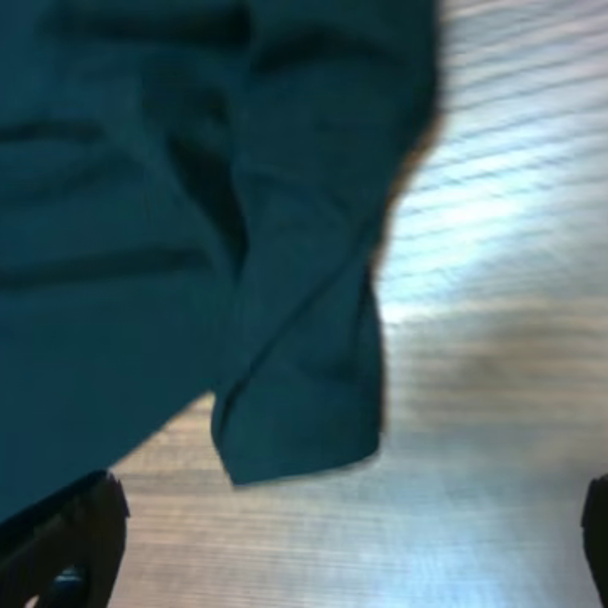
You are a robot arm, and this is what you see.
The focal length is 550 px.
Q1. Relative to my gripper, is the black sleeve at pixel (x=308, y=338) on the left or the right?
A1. left

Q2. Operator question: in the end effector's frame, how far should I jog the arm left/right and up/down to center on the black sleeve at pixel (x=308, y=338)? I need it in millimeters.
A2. left: 21 mm, down: 48 mm

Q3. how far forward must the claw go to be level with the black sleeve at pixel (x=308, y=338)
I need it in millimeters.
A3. 149 mm

